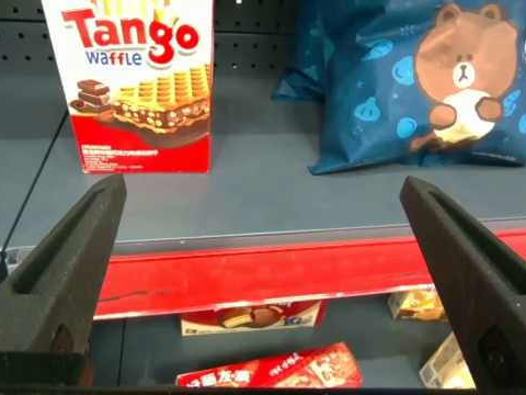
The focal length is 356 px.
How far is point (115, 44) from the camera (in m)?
0.217
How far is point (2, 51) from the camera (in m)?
0.414
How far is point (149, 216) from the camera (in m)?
0.236
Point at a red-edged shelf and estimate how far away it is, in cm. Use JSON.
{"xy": [275, 269], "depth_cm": 23.3}
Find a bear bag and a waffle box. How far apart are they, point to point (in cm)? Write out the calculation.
Bear bag: pixel (418, 82), depth ≈ 25.7 cm
Waffle box: pixel (138, 82), depth ≈ 23.1 cm
Offset across the image ≈ 19.6 cm
Depth offset = 25.7 - 23.1 = 2.6 cm
Distance = √(offset across the image² + depth offset²) = √(19.6² + 2.6²) = 19.8 cm
